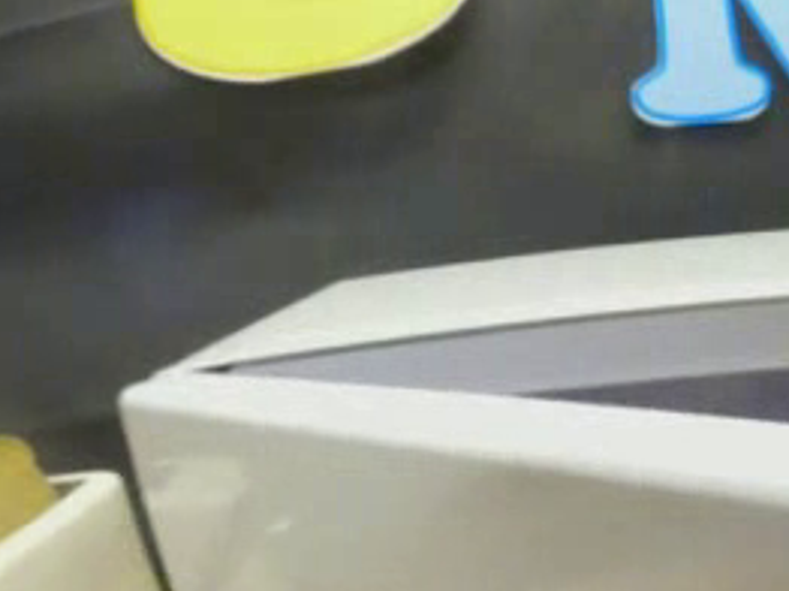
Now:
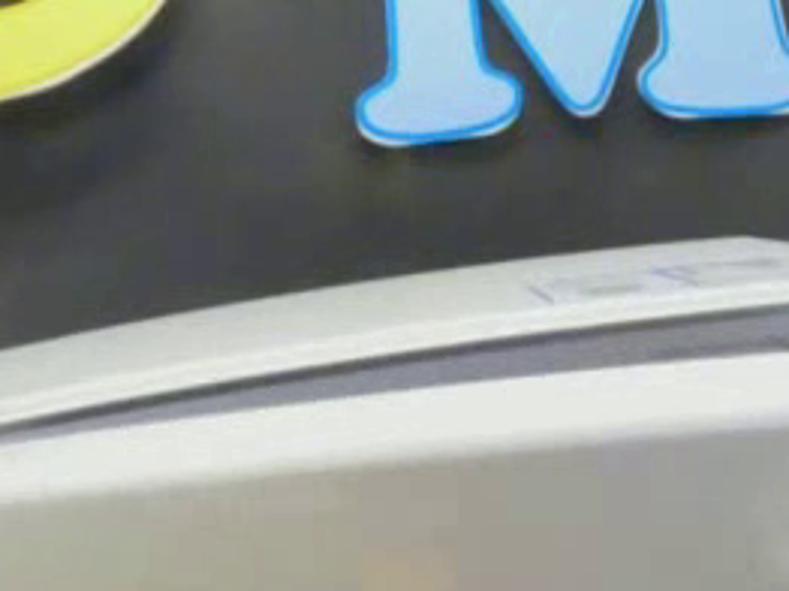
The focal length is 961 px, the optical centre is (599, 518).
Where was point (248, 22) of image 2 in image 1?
[534, 13]
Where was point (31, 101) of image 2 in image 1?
[354, 71]
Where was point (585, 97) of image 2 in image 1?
out of view
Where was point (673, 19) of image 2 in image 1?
out of view
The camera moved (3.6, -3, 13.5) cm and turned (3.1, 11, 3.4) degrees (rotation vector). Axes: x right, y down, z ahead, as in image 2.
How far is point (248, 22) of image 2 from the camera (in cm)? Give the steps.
Match in image 1: (534, 13)
Lens distortion: too large to triangulate
Depth by eye ≈ 55.7 cm
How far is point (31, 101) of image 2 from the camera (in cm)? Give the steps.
Match in image 1: (354, 71)
Lens distortion: too large to triangulate
Depth by eye ≈ 51.7 cm
